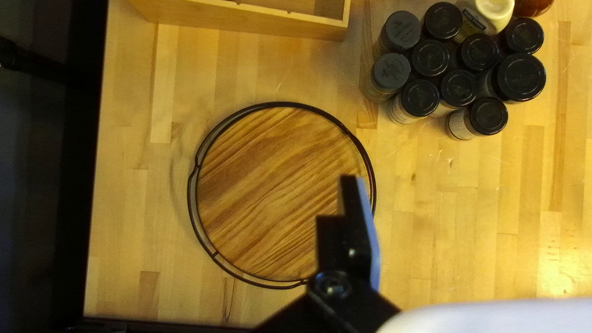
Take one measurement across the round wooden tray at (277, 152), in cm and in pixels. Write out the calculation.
Real size ≈ 24.5 cm
Edge pixels: (211, 257), (337, 120)
Size in pixels = √((337 - 211)² + (257 - 120)²) = 186 px
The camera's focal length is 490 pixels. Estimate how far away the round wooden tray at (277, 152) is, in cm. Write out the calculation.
Depth = focal length · real size / size in pixels = 490 · 24.5 / 186 = 64.5 cm
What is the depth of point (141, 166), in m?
0.677
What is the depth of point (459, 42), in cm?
58.3
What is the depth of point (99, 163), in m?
0.678
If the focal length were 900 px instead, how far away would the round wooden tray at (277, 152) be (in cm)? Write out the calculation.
Depth = focal length · real size / size in pixels = 900 · 24.5 / 186 = 118.5 cm
